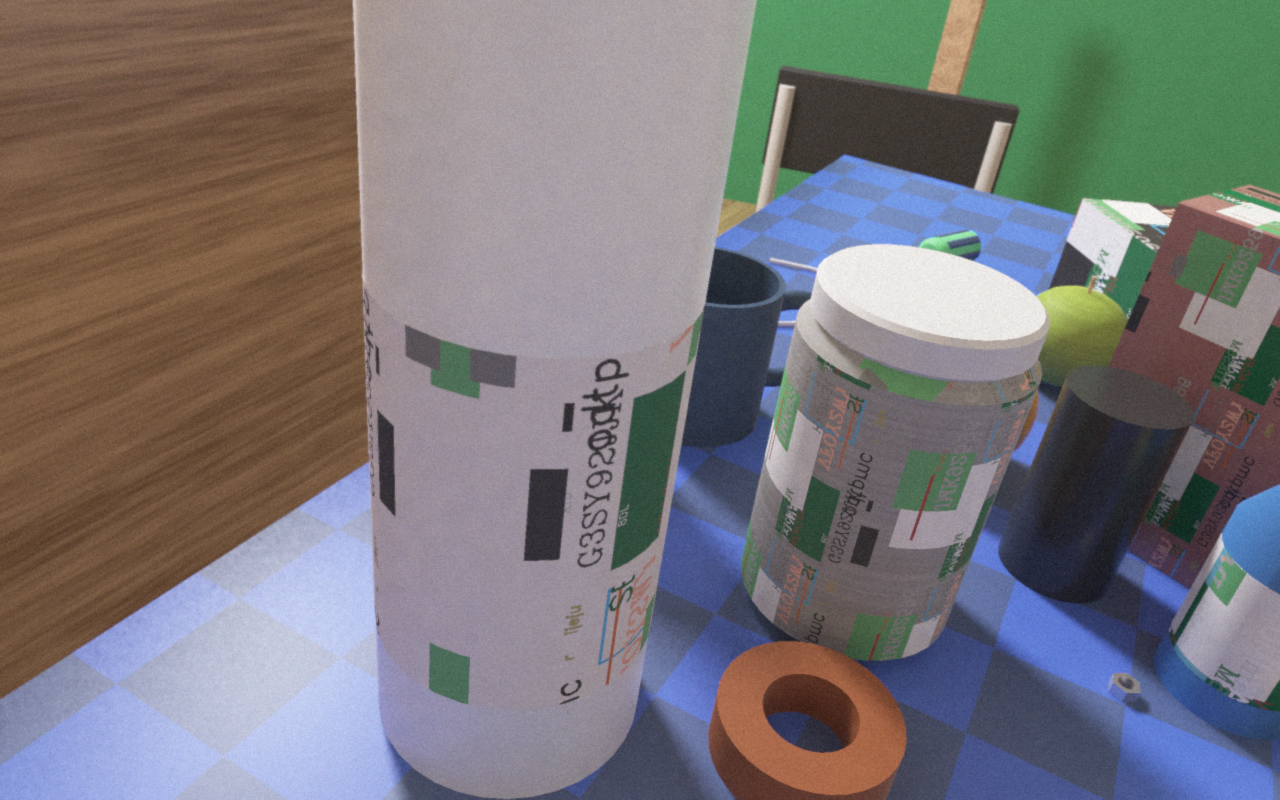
deeper object, the jar seen at [889, 446] vs the cylinder seen at [1092, 482] - The cylinder.
sensor-to-nut seen at [1124, 687] distance - 14 inches.
camera-to-spot at pixel [1099, 474] distance - 15 inches.
the spot at pixel [1065, 186] compared to the spot at pixel [487, 2], nearer - The spot at pixel [487, 2].
